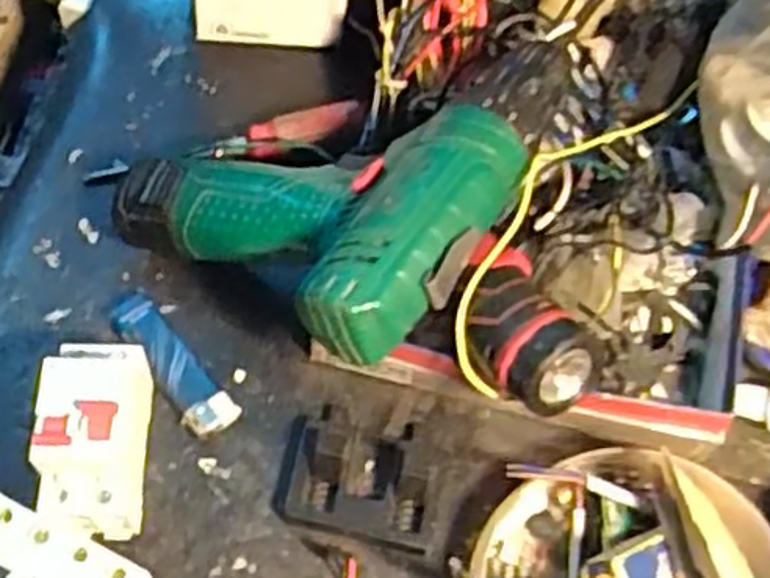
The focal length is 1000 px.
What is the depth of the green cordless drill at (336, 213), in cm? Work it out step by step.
Edges: (112, 211), (569, 70)
Physical size ≈ 23.1 cm
Size in pixels = √((569 − 112)² + (211 − 70)²) = 478 px
Depth = focal length × physical size ÷ size in pixels = 1000 × 23.1 ÷ 478 = 48.3 cm
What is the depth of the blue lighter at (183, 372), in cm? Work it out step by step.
Edges: (116, 300), (223, 430)
Physical size ≈ 8.2 cm
Size in pixels = √((223 − 116)² + (430 − 300)²) = 168 px
Depth = focal length × physical size ÷ size in pixels = 1000 × 8.2 ÷ 168 = 48.8 cm
